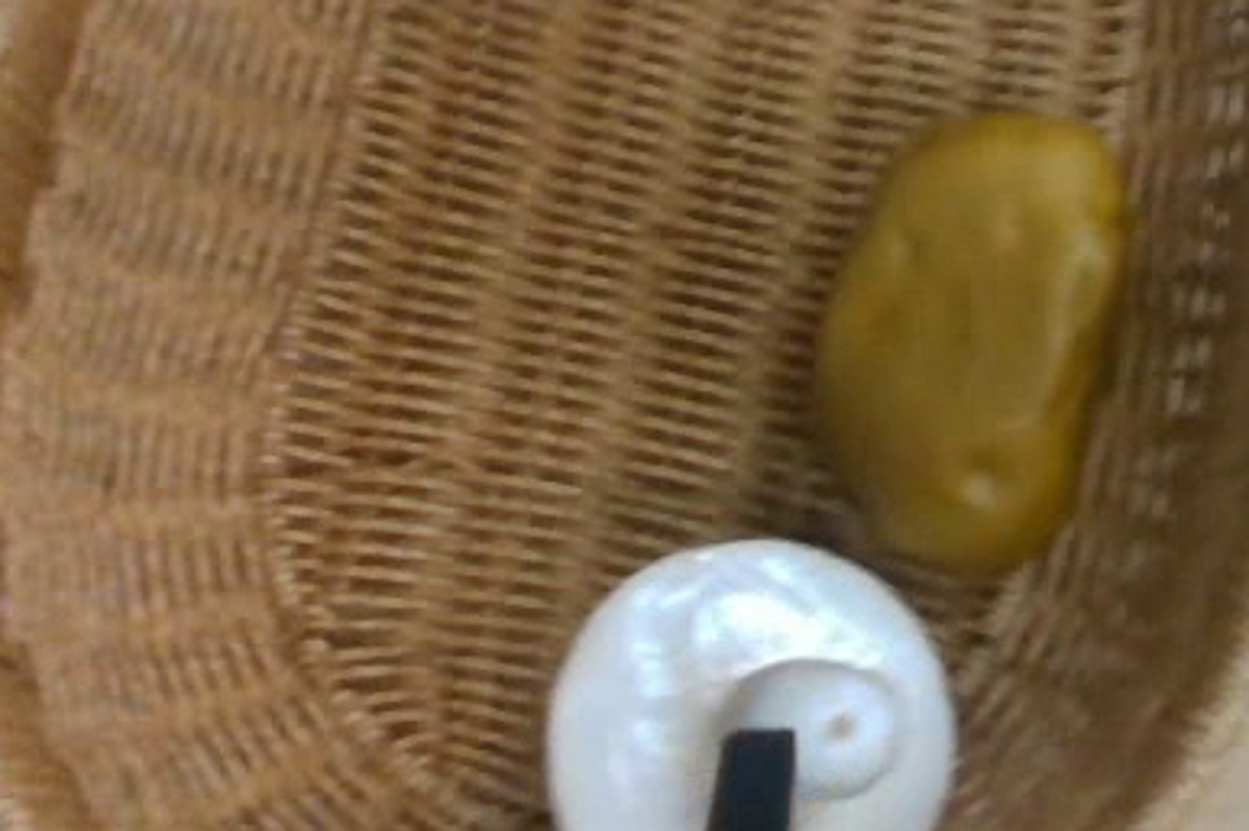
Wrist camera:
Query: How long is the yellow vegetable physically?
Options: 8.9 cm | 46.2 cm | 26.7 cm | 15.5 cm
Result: 8.9 cm
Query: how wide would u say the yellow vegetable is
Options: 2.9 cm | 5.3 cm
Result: 5.3 cm
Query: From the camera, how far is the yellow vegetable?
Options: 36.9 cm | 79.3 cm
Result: 36.9 cm
